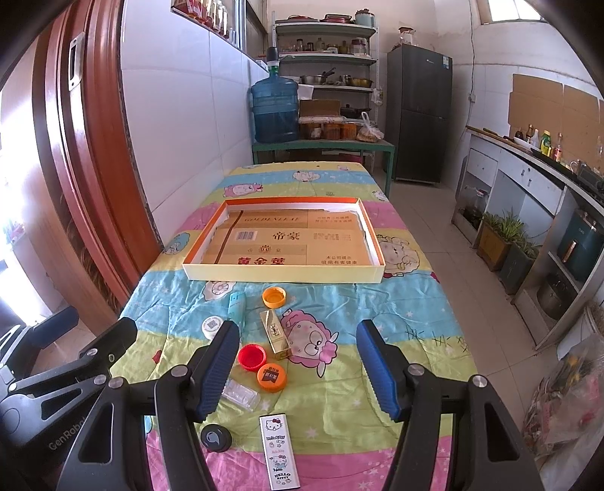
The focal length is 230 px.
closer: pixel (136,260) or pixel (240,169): Pixel (136,260).
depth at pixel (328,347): 9.9 inches.
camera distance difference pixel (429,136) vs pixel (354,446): 64.4 inches.
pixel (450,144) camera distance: 73.1 inches.
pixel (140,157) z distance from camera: 12.7 inches.
